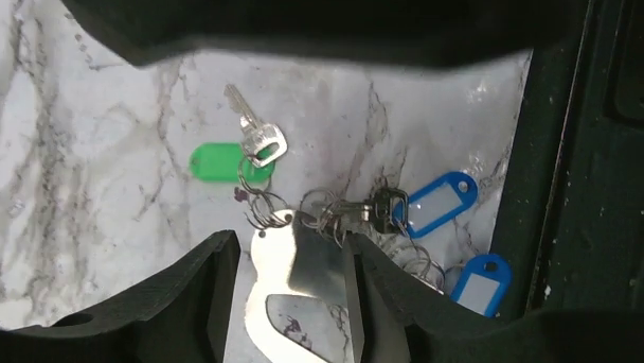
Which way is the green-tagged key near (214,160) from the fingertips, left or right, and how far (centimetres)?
Left 4.7 cm.
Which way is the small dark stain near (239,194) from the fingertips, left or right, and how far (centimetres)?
Left 3.2 cm.
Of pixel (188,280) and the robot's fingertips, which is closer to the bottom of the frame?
Pixel (188,280).
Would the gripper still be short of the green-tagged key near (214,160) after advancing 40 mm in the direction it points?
Yep.
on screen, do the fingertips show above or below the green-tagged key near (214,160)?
Below.
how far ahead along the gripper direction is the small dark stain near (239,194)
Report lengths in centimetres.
6.9 cm.
